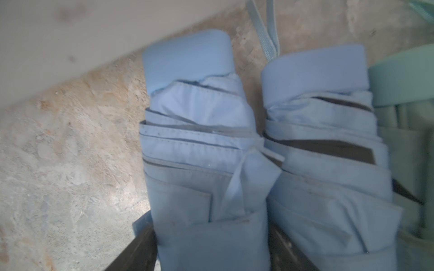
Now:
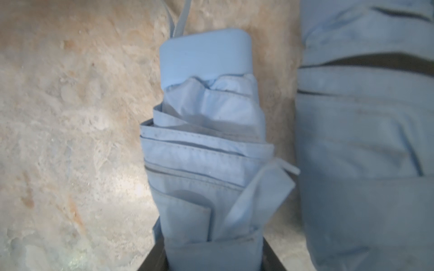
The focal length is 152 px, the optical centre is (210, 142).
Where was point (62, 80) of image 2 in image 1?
[39, 137]
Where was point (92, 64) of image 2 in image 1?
[69, 123]
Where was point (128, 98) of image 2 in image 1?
[104, 155]
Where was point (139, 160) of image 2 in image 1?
[116, 213]
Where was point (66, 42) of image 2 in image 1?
[43, 102]
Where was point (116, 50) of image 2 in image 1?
[92, 110]
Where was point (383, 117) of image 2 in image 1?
[331, 197]
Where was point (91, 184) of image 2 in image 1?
[68, 237]
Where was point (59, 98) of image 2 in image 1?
[35, 155]
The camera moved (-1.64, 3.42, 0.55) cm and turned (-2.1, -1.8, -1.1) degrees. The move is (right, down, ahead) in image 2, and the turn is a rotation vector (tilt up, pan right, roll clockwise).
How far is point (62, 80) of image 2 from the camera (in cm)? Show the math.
In image 1: (39, 137)
Lens distortion: small
With the camera's turn undone = (39, 137) rotated by (2.1, 1.8, 1.1) degrees = (49, 129)
Shift in y = 129 - 80 = 49 px
Pixels from centre = 129 - 142 = -13 px
Depth = (focal length × move down - pixels from centre × move ahead) / shift = (152 × 3.42 - (-13) × 0.55) / 49 = (519.84 - (-7.15)) / 49 = 526.99 / 49 = 10.8 cm
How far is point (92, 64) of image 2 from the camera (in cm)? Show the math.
In image 1: (69, 123)
Lens distortion: small, but non-square pixels can throw off triangulation
Depth ≈ 11.3 cm
